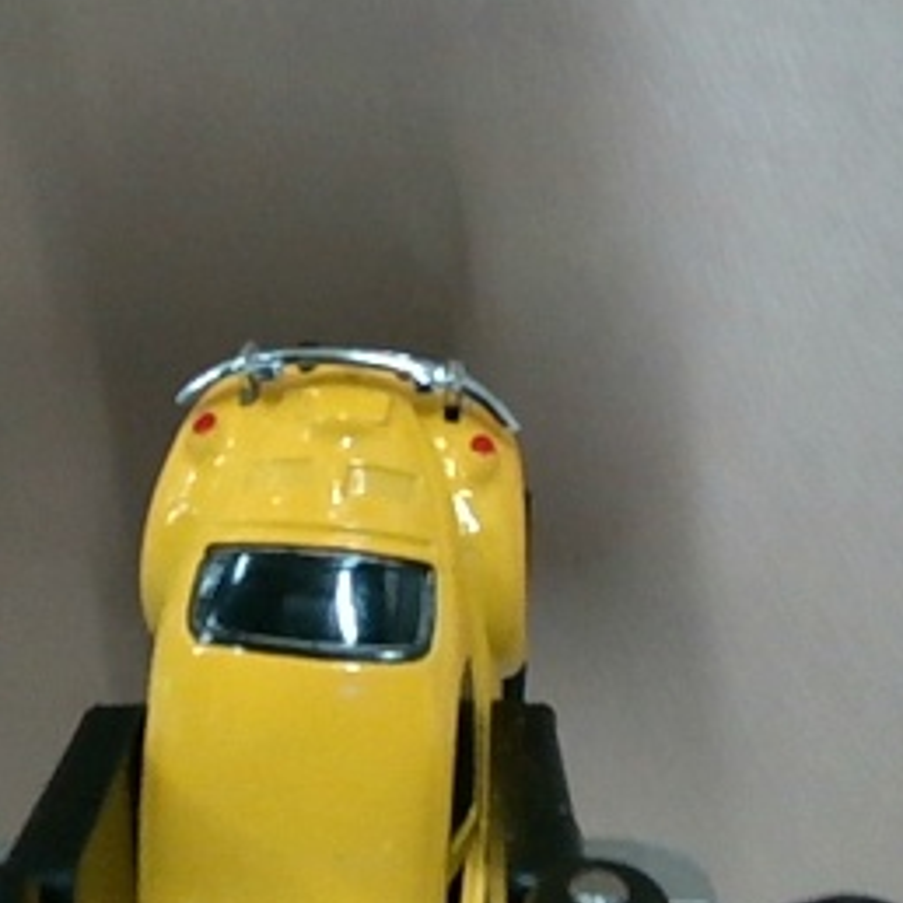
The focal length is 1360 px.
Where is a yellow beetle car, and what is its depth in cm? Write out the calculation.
Position in the image: (337, 516)
Opposite edges: (148, 717), (488, 724)
Size in the image = sqrt((488 - 148)^2 + (724 - 717)^2) = 340 px
True size: about 3.7 cm
Depth = focal length * true size / size in the image = 1360 * 3.7 / 340 = 14.8 cm
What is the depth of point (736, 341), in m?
0.19
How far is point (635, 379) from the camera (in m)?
0.19
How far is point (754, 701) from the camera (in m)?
0.20
